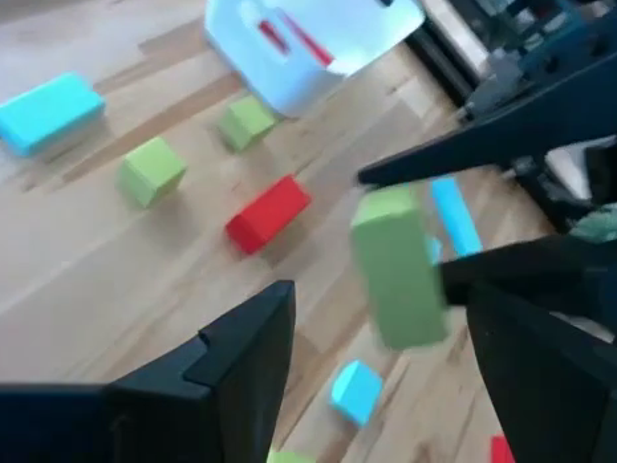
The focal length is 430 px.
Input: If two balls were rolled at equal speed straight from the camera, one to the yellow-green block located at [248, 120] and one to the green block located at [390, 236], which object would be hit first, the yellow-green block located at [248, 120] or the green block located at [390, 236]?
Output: the green block
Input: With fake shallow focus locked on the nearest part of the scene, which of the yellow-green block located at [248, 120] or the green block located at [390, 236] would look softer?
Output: the yellow-green block
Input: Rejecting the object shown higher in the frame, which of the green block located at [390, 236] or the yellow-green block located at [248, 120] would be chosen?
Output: the green block
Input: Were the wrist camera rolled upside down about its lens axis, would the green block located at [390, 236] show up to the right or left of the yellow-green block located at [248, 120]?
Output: left
